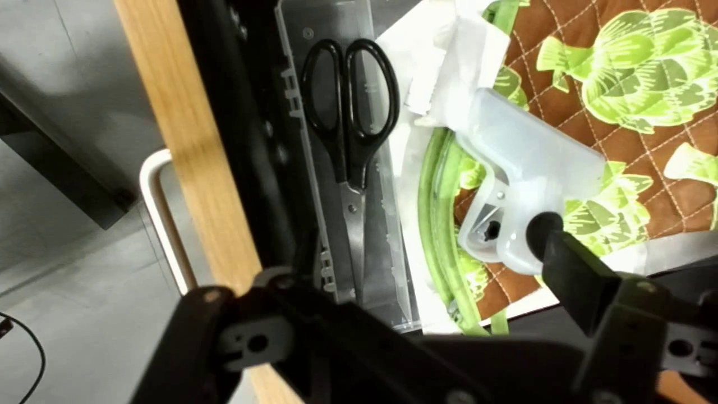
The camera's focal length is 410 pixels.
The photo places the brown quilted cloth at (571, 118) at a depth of 20.8 cm.
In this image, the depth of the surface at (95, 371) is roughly 107.3 cm.
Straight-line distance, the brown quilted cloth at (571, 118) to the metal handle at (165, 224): 21.2 cm.
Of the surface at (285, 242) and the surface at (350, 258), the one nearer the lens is the surface at (285, 242).
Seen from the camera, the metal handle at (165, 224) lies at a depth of 20.7 cm.
